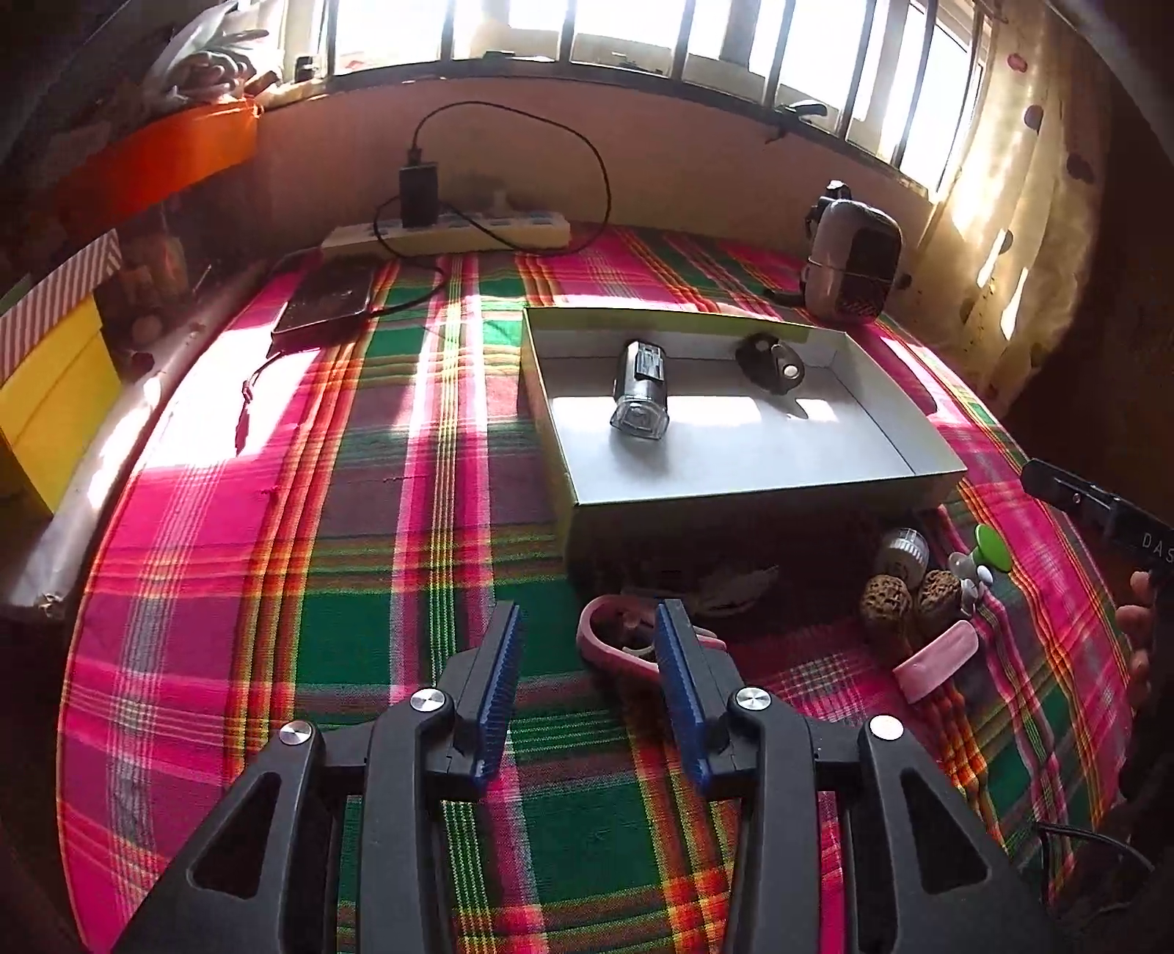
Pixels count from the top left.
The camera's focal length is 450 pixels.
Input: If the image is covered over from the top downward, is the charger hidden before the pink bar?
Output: yes
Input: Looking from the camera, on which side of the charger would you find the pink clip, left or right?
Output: right
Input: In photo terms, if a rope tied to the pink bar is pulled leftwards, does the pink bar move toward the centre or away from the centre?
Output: toward the centre
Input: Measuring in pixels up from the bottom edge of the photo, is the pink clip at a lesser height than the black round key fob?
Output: yes
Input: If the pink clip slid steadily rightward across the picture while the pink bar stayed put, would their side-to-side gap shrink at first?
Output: yes
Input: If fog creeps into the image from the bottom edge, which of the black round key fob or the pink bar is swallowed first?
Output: the pink bar
